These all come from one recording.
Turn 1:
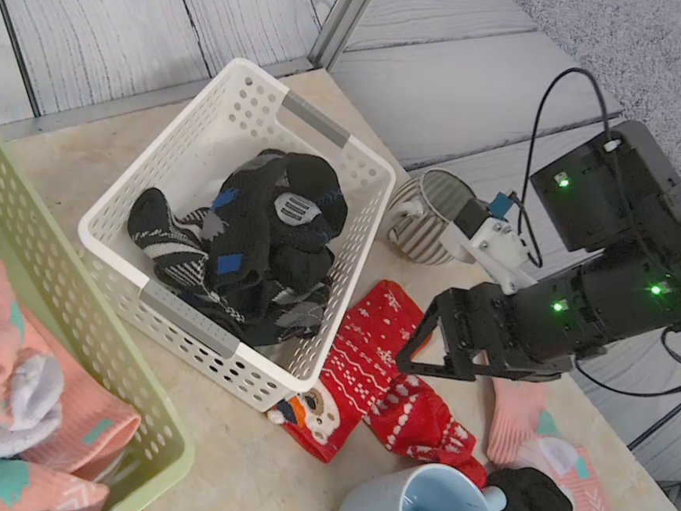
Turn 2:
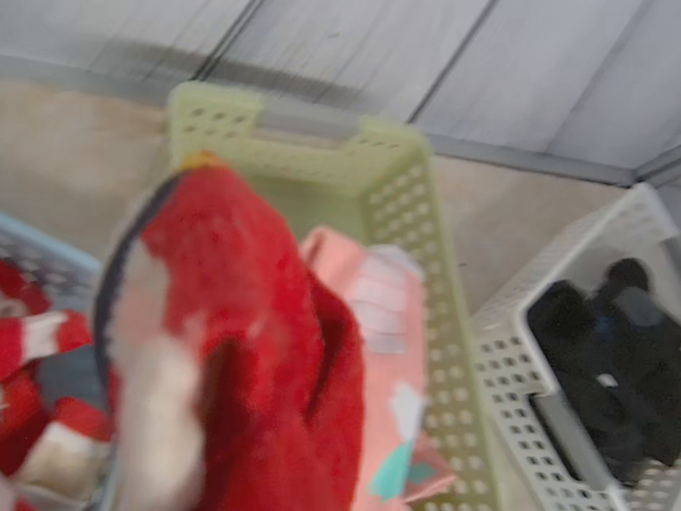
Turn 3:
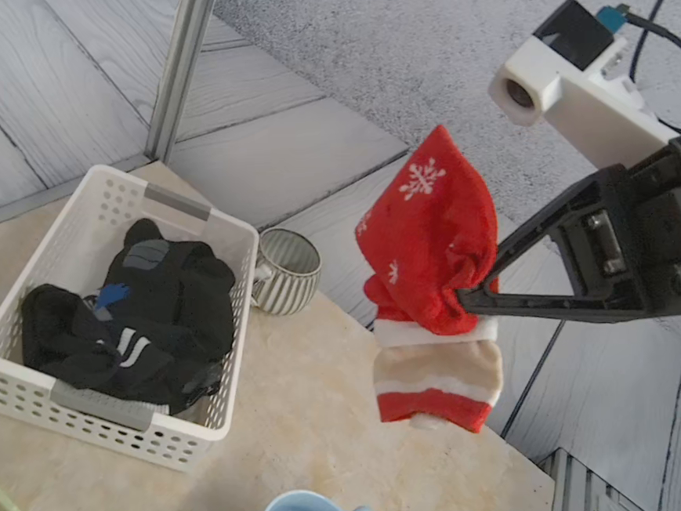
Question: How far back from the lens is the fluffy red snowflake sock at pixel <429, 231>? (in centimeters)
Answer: 28.4

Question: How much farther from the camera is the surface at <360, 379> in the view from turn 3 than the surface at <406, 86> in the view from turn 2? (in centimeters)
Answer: 16.1

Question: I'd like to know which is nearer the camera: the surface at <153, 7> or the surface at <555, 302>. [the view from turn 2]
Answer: surface at <153, 7>

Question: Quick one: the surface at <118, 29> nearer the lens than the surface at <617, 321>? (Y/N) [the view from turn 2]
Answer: Y

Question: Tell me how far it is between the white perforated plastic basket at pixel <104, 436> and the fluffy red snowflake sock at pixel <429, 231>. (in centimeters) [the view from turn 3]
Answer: 32.1

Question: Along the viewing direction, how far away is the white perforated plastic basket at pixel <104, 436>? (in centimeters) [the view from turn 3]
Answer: 41.7

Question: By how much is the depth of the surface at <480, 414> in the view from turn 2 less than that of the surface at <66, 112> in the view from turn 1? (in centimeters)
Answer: 13.7

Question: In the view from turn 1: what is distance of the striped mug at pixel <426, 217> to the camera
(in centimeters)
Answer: 60.0

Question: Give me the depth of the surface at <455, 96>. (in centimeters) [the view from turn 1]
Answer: 74.2

